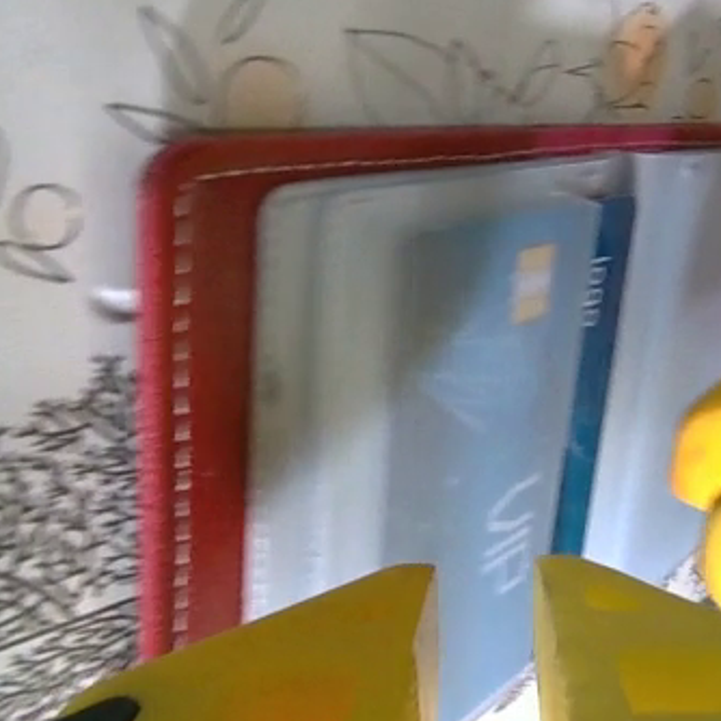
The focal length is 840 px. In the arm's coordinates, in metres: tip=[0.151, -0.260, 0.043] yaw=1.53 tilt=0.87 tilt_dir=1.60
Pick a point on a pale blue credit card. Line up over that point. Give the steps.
Pale blue credit card: pixel (486, 400)
Where the gripper would land: (364, 527)
Gap right in the picture ≈ 0.023 m
Gap up in the picture ≈ 0.009 m
Picture right, in the arm's axes = (cos(yaw), sin(yaw)) = (cos(1.53), sin(1.53)) = (0.041, 0.999)
Picture up, in the arm's axes = (-sin(yaw), cos(yaw)) = (-0.999, 0.041)
Move = gap right × picture right + gap up × picture up = 0.023 × (0.041, 0.999) + 0.009 × (-0.999, 0.041) = (-0.008, 0.023) m
Target = tip + move = (0.151, -0.260) + (-0.008, 0.023) = (0.143, -0.237) m
Distance to move = √((-0.008)² + 0.023²) = 0.024 m
Lined up before moving (within 0.02 m)? 0.024 ≥ 0.02, so no
